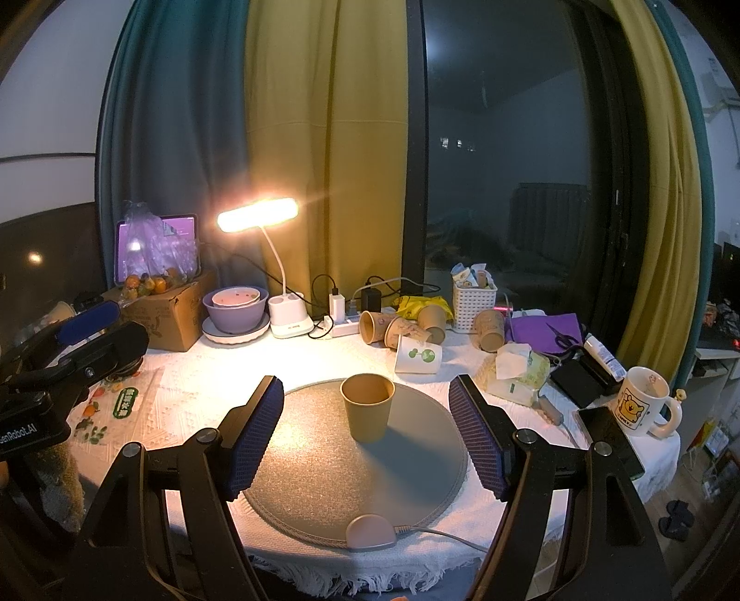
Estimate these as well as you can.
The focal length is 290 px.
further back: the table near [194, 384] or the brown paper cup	the table
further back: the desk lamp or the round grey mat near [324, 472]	the desk lamp
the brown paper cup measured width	0.059 m
